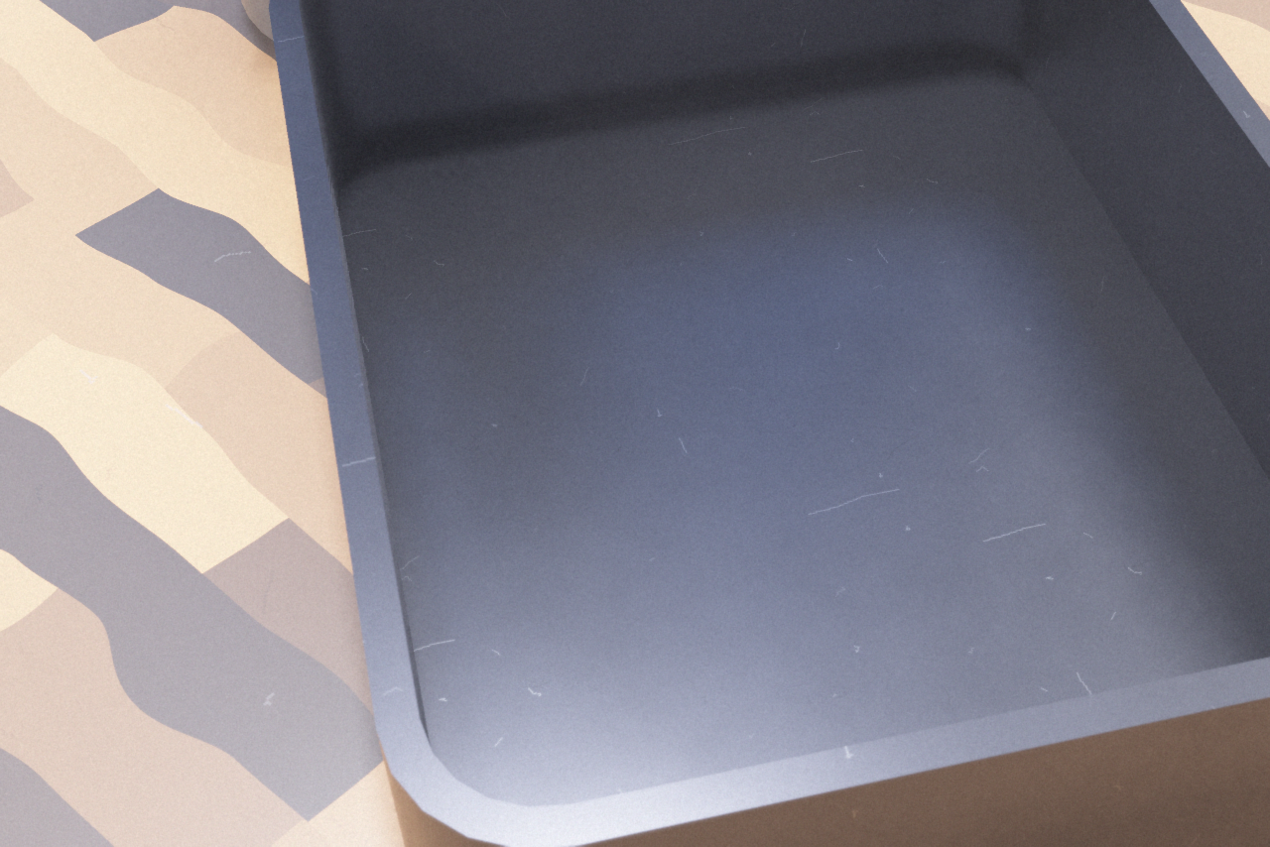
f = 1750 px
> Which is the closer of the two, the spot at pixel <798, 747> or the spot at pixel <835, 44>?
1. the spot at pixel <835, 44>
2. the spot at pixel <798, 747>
2
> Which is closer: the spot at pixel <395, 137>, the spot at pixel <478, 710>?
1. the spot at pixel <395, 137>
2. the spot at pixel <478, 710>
2
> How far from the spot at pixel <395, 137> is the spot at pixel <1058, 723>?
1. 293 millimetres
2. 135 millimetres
1
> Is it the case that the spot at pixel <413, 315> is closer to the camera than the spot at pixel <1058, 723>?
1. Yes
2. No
2
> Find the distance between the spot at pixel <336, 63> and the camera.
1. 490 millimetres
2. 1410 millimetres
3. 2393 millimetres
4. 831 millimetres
1
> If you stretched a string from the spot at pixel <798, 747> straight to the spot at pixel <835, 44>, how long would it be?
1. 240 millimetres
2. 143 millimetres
1
